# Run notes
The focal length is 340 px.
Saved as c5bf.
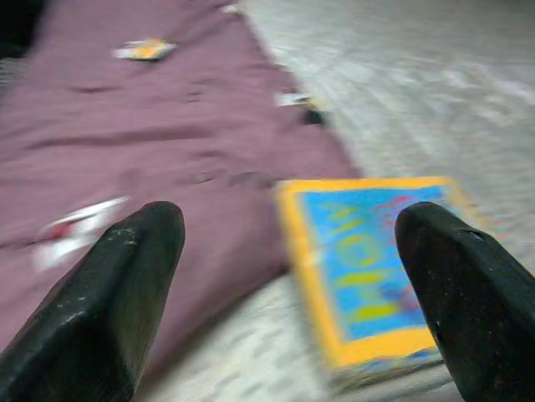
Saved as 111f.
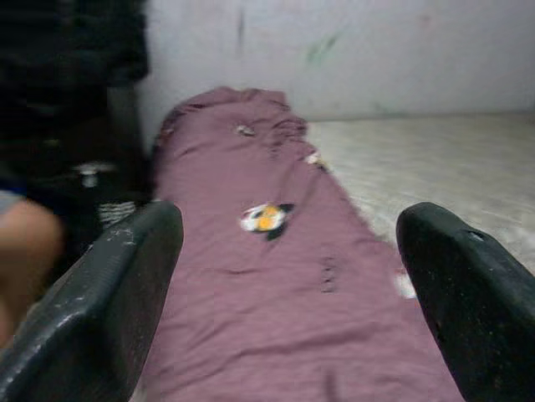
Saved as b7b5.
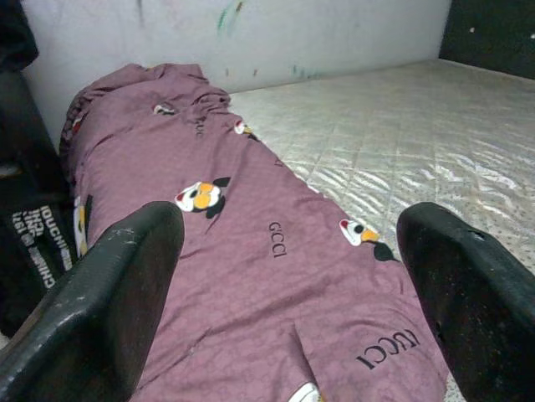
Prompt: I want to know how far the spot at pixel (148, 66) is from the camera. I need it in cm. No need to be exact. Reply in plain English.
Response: The depth at the spot at pixel (148, 66) is 114 centimeters.

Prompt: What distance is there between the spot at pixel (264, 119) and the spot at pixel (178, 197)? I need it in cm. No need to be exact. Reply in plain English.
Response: The direct distance between the spot at pixel (264, 119) and the spot at pixel (178, 197) works out to 49 centimeters.

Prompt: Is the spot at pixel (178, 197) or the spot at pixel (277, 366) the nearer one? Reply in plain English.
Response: Between the spot at pixel (277, 366) and the spot at pixel (178, 197), the nearer to the camera turns out to be the spot at pixel (277, 366).

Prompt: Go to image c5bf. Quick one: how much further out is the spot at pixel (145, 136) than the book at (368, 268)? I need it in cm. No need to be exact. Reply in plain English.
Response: How much farther the spot at pixel (145, 136) is than the book at (368, 268) from the camera: 11 centimeters.

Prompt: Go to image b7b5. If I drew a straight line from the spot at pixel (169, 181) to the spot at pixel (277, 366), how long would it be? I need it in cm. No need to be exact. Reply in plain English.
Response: distance from the spot at pixel (169, 181) to the spot at pixel (277, 366) is roughly 48 centimeters

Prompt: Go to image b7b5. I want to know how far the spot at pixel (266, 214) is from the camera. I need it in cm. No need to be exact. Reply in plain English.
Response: The spot at pixel (266, 214) appears at a camera distance of 64 centimeters.

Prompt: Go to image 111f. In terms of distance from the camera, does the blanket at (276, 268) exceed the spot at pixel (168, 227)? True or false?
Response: true

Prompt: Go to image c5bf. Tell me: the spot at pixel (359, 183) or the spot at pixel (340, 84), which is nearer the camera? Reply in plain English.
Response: When the spot at pixel (359, 183) and the spot at pixel (340, 84) are compared by distance to the camera, the closer is the spot at pixel (359, 183).

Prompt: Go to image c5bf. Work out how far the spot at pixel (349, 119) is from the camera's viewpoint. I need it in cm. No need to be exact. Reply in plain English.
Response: The depth of the spot at pixel (349, 119) is 48 centimeters.

